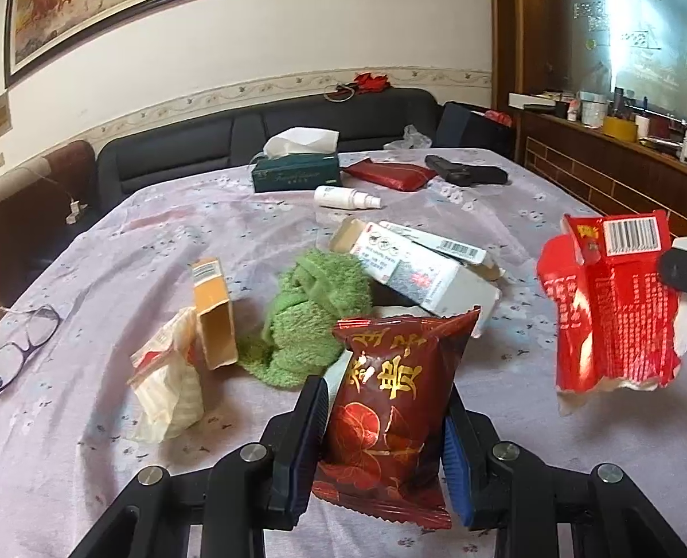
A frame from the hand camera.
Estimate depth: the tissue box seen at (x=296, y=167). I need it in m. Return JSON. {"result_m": 0.541}
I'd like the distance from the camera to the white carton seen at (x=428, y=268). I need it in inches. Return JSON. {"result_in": 8.4}
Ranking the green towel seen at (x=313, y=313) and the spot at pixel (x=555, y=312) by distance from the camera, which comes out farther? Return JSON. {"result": "spot at pixel (x=555, y=312)"}
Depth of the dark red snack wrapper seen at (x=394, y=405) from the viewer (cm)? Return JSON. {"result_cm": 9.0}
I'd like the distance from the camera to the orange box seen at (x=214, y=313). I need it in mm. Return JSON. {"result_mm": 214}
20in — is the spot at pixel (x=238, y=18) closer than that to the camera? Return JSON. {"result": false}
